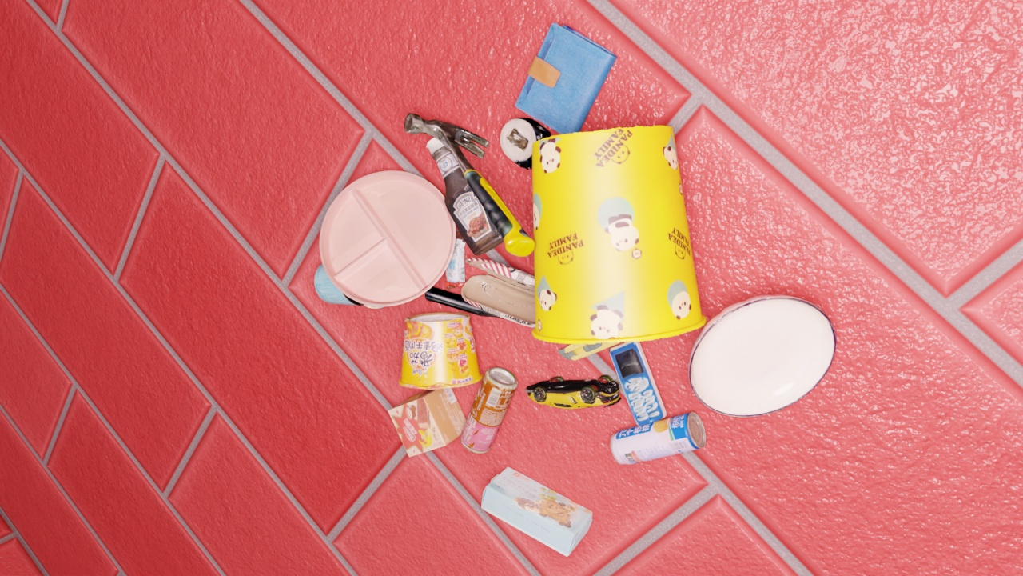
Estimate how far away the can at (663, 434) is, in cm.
109.2
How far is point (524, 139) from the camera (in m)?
1.077
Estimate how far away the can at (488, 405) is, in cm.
123.5
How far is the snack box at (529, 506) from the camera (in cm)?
122.6
